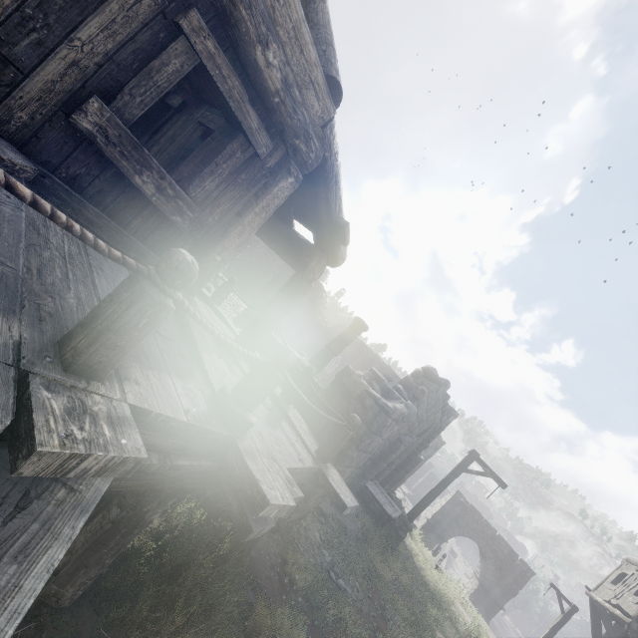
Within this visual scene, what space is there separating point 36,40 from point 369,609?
9.82 m

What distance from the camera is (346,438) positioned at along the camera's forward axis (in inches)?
180

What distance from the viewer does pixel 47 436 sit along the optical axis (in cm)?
114

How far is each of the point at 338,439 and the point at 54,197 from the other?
419 cm

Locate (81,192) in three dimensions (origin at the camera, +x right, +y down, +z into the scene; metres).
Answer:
(-2.21, -1.17, 2.96)

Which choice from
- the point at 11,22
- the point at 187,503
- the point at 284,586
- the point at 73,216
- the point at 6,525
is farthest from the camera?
the point at 284,586

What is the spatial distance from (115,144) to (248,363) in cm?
373

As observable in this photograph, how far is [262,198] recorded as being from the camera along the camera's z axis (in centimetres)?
405

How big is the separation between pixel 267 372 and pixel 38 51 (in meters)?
2.93

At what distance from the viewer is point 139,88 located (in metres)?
2.75

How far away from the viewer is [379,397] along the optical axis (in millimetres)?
6441

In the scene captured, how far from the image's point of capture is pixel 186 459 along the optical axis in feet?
7.48

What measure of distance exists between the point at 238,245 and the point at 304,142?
1525 millimetres

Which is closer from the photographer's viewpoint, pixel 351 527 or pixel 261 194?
pixel 261 194

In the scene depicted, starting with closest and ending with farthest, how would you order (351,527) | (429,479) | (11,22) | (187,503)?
(11,22), (187,503), (351,527), (429,479)

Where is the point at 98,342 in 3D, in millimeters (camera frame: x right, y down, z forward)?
(-1016, 108, 1468)

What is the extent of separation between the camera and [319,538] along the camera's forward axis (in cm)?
739

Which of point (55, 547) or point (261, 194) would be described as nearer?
point (55, 547)

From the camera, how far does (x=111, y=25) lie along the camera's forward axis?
2.49 meters

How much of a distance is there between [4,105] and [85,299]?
1.69 metres

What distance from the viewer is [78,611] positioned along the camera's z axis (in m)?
2.63

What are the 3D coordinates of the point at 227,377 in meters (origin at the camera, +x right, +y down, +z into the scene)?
(-0.96, 0.61, 3.35)

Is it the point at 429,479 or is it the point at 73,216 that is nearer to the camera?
the point at 73,216
